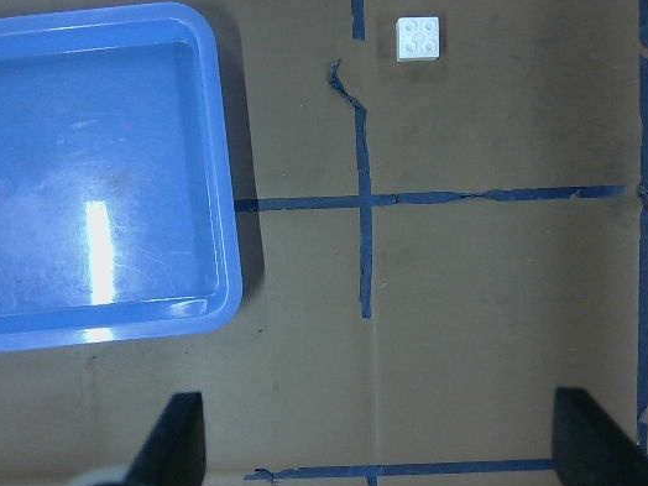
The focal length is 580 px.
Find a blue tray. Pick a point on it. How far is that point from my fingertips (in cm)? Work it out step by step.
Where the fingertips would meet: at (375, 402), depth ≈ 16.0 cm
Blue tray: at (84, 202), depth ≈ 48.7 cm
Forward = object depth − fingertip depth = 48.7 − 16.0 = 32.7 cm
Right of the fingertips ≈ -22.2 cm
Down from the fingertips ≈ -5.2 cm
Straight-line distance = √(forward² + right² + down²) = √(32.7² + (-22.2)² + (-5.2)²) = 39.9 cm
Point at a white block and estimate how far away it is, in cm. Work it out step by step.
Pixel: (417, 31)
Opposite edges: (417, 17), (418, 60)
Span in the image = √((418 − 417)² + (60 − 17)²) = 43 px
Actual span ≈ 3.4 cm
Distance from the camera = focal length × actual span ÷ span in the image = 580 × 3.4 ÷ 43 = 45.9 cm
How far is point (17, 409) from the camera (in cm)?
50.4
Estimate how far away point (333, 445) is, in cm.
50.5
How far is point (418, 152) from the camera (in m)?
0.484
